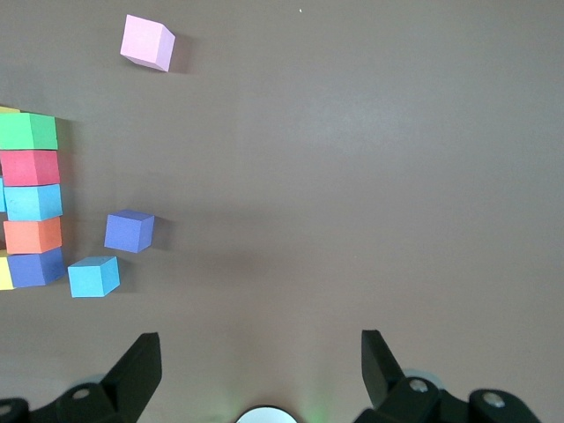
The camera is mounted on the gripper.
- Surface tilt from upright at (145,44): 89 deg
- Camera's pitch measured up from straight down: 9 deg
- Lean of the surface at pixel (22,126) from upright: 79 deg
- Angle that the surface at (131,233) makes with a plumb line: 89 deg
